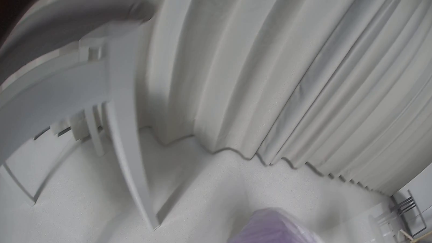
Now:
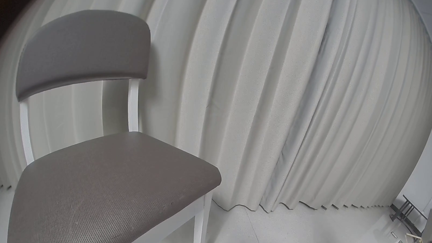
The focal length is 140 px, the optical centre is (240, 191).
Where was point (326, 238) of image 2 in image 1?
[329, 211]
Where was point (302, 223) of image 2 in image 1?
[304, 187]
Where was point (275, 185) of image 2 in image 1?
[282, 129]
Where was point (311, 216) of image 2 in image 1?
[316, 182]
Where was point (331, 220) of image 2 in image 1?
[336, 191]
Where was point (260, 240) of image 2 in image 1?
[249, 198]
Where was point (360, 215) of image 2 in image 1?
[363, 195]
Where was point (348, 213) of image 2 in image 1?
[353, 190]
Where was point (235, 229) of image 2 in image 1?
[218, 178]
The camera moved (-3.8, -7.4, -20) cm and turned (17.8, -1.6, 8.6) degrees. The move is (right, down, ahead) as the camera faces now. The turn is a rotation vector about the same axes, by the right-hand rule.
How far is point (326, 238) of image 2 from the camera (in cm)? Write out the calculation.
Match in image 1: (329, 211)
Lens distortion: too large to triangulate
Depth ~ 85.8 cm
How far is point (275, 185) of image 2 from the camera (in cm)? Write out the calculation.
Match in image 1: (282, 129)
Lens distortion: too large to triangulate
Depth ~ 79.2 cm
